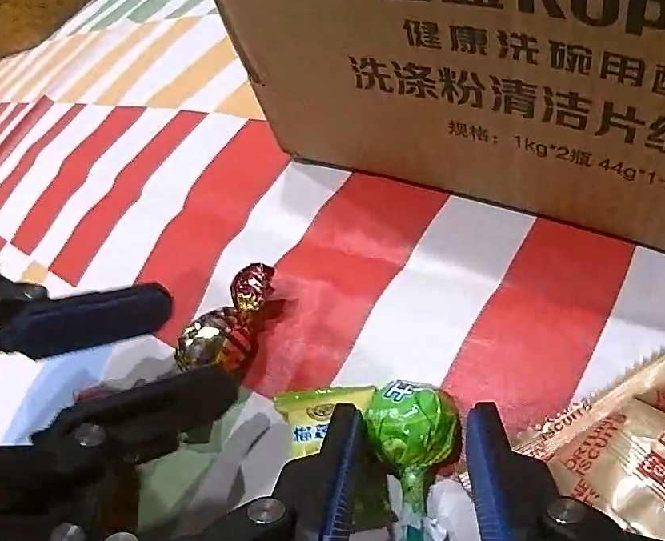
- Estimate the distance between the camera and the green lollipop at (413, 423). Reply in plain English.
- That's 115 millimetres.
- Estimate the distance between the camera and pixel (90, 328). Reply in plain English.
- That's 143 millimetres.
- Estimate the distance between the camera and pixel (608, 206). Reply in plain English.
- That's 139 millimetres.
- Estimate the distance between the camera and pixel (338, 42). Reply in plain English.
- That's 140 millimetres.
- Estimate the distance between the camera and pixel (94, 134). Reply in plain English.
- That's 298 millimetres.
